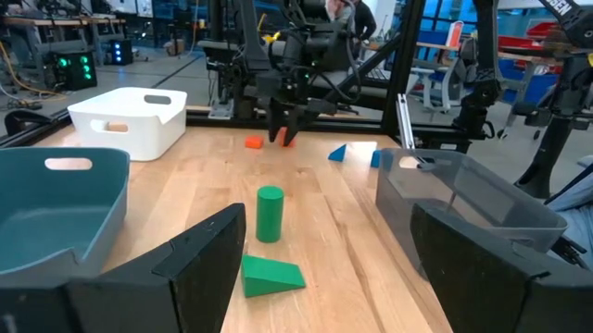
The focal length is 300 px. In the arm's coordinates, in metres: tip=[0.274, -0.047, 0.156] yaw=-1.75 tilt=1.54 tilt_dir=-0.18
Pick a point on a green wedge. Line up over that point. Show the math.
Green wedge: at (271, 276)
Where the gripper would land: below the image
Gap right in the image ≈ -0.024 m
Gap up in the image ≈ 0.127 m
Image right, in the arm's axes = (cos(yaw), sin(yaw)) = (cos(-1.75), sin(-1.75)) = (-0.178, -0.984)
Image up, in the arm's axes = (-sin(yaw), cos(yaw)) = (0.984, -0.178)
Move = gap right · image right + gap up · image up = -0.024 · (-0.178, -0.984) + 0.127 · (0.984, -0.178) = (0.129, 0.001) m
Target = tip + move = (0.274, -0.047) + (0.129, 0.001) = (0.403, -0.046) m
Distance to move = √(0.129² + 0.001²) = 0.129 m
Lined up to begin with (within 0.02 m)? 0.129 ≥ 0.02, so no
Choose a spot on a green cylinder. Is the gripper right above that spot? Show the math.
Green cylinder: at (270, 213)
Where the gripper would land: below the image
Gap right in the image ≈ -0.033 m
Gap up in the image ≈ 0.191 m
Image right, in the arm's axes = (cos(yaw), sin(yaw)) = (cos(-1.75), sin(-1.75)) = (-0.178, -0.984)
Image up, in the arm's axes = (-sin(yaw), cos(yaw)) = (0.984, -0.178)
Move = gap right · image right + gap up · image up = -0.033 · (-0.178, -0.984) + 0.191 · (0.984, -0.178) = (0.194, -0.002) m
Target = tip + move = (0.274, -0.047) + (0.194, -0.002) = (0.468, -0.049) m
Distance to move = √(0.194² + (-0.002)²) = 0.194 m
Lined up (within 0.02 m)? 0.194 ≥ 0.02, so no
